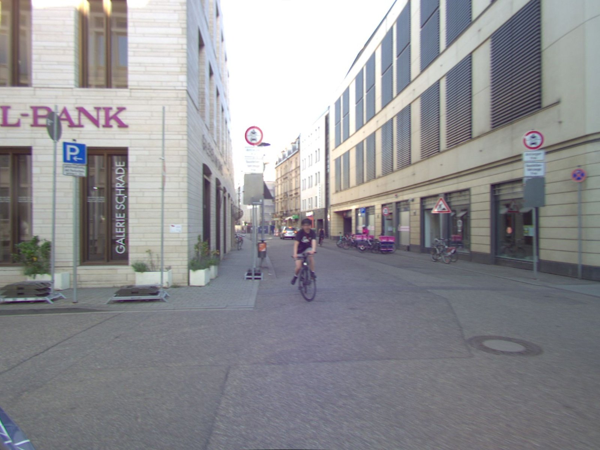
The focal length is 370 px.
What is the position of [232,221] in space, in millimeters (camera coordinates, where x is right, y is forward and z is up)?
(-5220, 28570, 250)

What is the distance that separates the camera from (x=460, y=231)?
19.5 metres

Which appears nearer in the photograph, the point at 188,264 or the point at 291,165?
the point at 188,264

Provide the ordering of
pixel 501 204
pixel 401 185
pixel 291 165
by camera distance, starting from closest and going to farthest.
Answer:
pixel 501 204
pixel 401 185
pixel 291 165

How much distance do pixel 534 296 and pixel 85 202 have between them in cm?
1106

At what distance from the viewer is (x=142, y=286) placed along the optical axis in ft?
29.9

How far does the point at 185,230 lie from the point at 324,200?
42183 millimetres

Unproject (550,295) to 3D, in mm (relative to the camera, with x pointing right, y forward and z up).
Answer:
(5478, 8377, -1506)

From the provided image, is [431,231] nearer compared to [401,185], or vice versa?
[431,231]

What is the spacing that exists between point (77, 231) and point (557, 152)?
14.9 m

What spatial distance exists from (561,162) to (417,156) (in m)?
12.1

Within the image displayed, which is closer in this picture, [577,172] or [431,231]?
[577,172]

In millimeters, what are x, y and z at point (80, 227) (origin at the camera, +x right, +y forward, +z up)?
(-5773, 9640, -54)

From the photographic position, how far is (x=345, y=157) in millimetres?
41767

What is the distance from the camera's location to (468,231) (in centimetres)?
2152

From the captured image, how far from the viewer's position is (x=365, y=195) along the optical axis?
1390 inches

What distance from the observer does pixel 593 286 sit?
10248mm

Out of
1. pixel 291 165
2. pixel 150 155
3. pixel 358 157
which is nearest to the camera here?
pixel 150 155

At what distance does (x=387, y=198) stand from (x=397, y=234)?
3224 millimetres

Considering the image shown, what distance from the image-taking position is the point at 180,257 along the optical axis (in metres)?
9.57

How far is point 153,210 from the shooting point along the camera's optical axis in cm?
951

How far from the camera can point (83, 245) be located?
31.7 feet

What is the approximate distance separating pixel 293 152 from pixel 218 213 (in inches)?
2128
